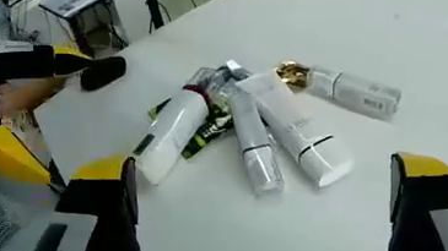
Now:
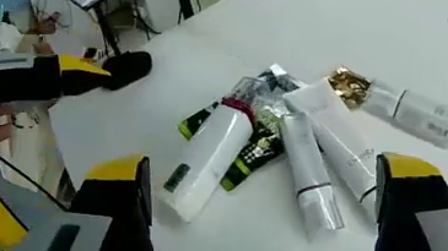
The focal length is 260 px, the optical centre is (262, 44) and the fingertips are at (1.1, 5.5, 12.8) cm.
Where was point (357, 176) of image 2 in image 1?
[294, 141]
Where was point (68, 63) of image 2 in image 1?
[60, 49]
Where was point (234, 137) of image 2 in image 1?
[192, 115]
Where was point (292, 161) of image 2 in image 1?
[238, 129]
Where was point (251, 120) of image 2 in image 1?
[206, 101]
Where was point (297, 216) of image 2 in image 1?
[245, 175]
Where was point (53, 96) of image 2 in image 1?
[48, 75]
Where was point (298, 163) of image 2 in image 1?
[242, 131]
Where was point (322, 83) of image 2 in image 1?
[270, 73]
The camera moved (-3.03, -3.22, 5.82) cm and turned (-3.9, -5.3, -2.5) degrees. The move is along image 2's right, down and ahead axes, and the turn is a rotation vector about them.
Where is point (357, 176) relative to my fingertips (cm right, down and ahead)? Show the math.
Match in image 1: (294, 141)
Lens distortion: too large to triangulate
Depth by eye ~ 18.8 cm
Right of the camera ~ 8.0 cm
Down from the camera ~ 11.2 cm
Offset = (right, down, depth) - fingertips = (8.0, 11.2, 18.8) - (1.1, 5.5, 12.8) = (6.9, 5.7, 6.0) cm
If I closed now, would that point be between the fingertips? no
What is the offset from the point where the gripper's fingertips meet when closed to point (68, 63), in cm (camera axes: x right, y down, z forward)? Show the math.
Match in image 1: (60, 49)
Lens distortion: too large to triangulate
Depth by eye ~ 17.2 cm
Right of the camera ~ -16.3 cm
Down from the camera ~ 1.5 cm
Offset = (right, down, depth) - fingertips = (-16.3, 1.5, 17.2) - (1.1, 5.5, 12.8) = (-17.4, -4.0, 4.4) cm
If I closed now, would that point be between the fingertips? no
